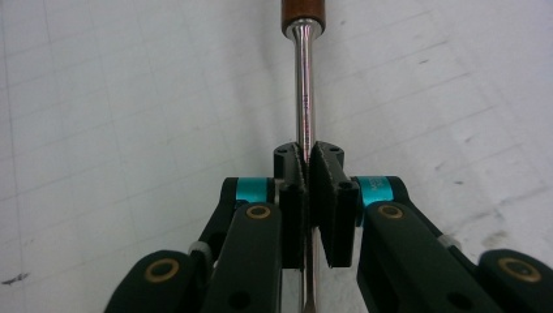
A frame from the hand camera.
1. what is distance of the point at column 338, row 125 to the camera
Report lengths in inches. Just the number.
5.1
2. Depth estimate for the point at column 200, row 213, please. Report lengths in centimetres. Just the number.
12.0
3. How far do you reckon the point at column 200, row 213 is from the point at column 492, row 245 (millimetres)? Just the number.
118
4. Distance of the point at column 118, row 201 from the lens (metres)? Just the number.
0.124
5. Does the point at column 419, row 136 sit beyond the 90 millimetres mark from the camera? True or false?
true
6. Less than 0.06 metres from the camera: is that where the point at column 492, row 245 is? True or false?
false
